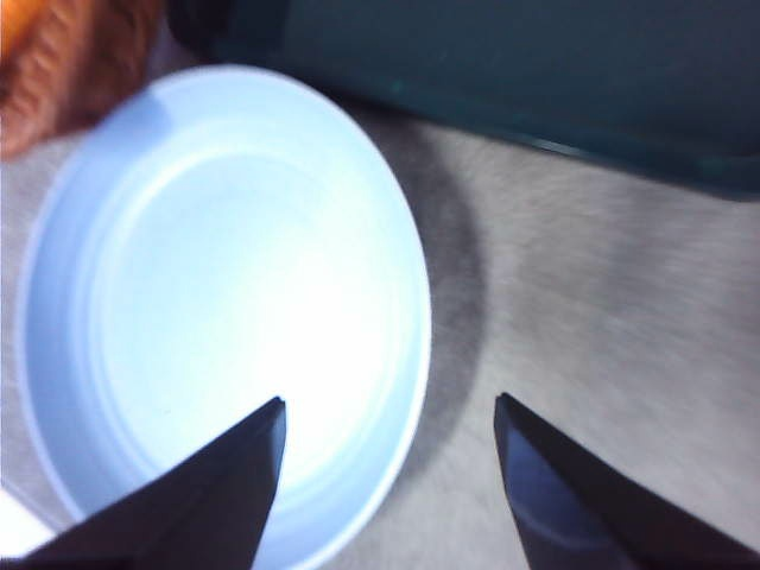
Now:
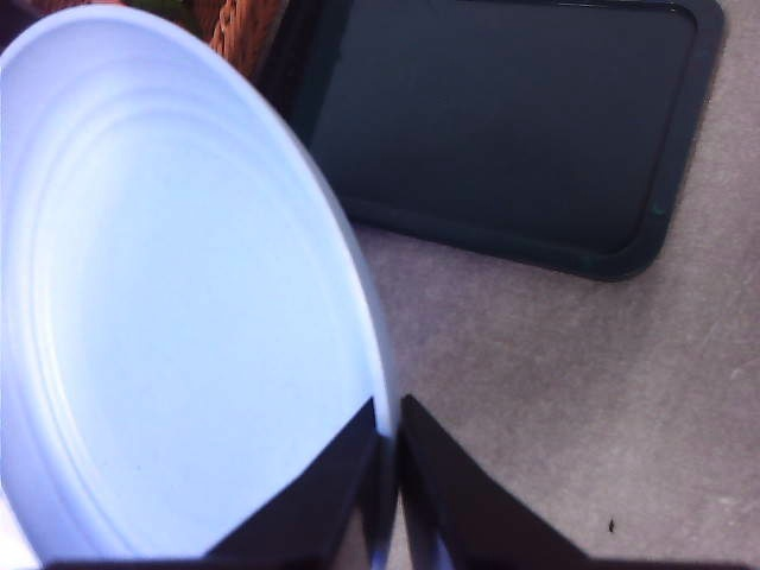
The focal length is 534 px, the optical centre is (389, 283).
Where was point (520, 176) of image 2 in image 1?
[606, 16]
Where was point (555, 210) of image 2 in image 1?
[661, 76]
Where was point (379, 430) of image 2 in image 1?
on the gripper
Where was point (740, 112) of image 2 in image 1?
out of view
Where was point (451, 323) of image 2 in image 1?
[478, 257]
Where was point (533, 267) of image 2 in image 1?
[616, 173]
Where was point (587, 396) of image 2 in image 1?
[687, 383]
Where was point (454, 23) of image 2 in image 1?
out of view
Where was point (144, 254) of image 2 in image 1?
out of view
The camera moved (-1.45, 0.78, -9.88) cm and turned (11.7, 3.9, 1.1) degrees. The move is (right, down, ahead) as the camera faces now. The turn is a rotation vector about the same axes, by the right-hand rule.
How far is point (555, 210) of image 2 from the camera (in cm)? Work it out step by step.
Same point in image 1: (661, 76)
Lens distortion: small
Corrected for the turn = (661, 76) rotated by (-11.7, -3.9, -1.1) degrees = (601, 194)
Parallax in x = 601 - 555 = 46 px
Pixels from centre = 601 - 389 = 212 px
Depth = (focal length * move right - pixels from centre * move ahead) / parallax = (534 * (-1.45) - 212 * (-9.88)) / 46 = (-774.3 - (-2094.56)) / 46 = 1320.26 / 46 = 28.7 cm
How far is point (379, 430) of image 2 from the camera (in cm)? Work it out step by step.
Same point in image 1: it moves with the camera, so can't triangulate
Depth by eye ≈ 9.9 cm
